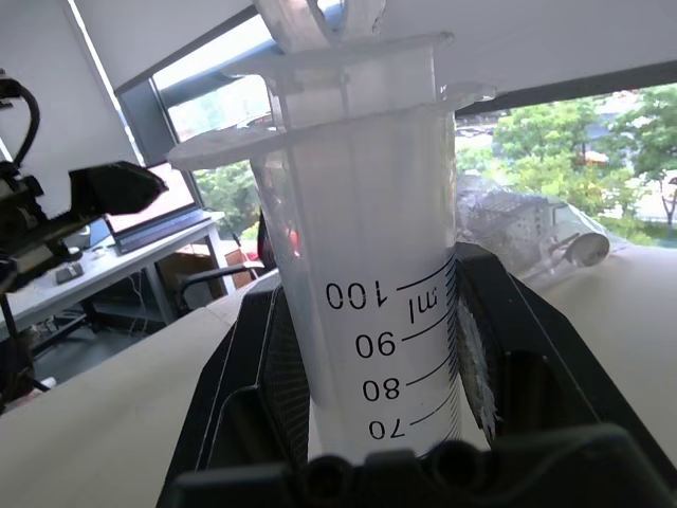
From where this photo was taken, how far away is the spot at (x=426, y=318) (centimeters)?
7.7 centimeters
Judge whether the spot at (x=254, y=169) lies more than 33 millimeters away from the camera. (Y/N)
Y
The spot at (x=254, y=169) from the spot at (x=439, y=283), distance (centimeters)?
3.9 centimeters
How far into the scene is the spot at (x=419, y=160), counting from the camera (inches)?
2.7 inches
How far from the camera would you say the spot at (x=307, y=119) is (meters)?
0.066 meters
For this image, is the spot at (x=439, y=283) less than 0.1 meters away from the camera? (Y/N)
Y
